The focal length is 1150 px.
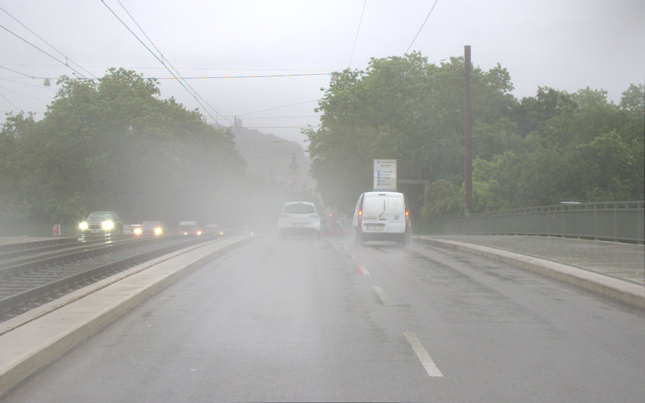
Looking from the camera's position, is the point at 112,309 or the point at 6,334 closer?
the point at 6,334

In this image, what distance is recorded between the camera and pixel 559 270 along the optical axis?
829 inches

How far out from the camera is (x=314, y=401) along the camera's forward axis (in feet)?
27.3

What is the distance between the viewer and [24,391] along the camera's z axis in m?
8.63

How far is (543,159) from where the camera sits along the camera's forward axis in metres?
79.3

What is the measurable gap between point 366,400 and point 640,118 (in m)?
74.9

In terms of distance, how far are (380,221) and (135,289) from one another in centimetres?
2148

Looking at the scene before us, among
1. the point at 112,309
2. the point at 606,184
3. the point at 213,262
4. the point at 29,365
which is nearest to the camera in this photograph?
the point at 29,365

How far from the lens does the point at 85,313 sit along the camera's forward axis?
1250 centimetres

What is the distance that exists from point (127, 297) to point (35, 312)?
3.70ft

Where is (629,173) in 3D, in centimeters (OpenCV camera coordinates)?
(2106, -160, 7846)

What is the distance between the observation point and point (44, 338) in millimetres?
10405

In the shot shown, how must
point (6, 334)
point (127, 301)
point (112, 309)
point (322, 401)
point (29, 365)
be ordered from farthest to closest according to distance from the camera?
1. point (127, 301)
2. point (112, 309)
3. point (6, 334)
4. point (29, 365)
5. point (322, 401)

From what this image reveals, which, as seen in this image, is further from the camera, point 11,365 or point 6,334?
point 6,334

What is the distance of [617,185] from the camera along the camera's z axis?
75.5 meters

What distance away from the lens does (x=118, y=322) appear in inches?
498

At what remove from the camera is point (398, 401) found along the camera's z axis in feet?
27.7

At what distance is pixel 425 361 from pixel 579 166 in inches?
2625

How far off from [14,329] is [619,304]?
29.7 feet

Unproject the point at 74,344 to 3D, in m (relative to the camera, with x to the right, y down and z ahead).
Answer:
(-2.24, 1.33, 10.50)

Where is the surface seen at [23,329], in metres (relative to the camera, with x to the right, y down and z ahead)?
(-2.85, 1.26, 11.05)

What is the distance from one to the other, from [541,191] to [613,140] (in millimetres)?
5752
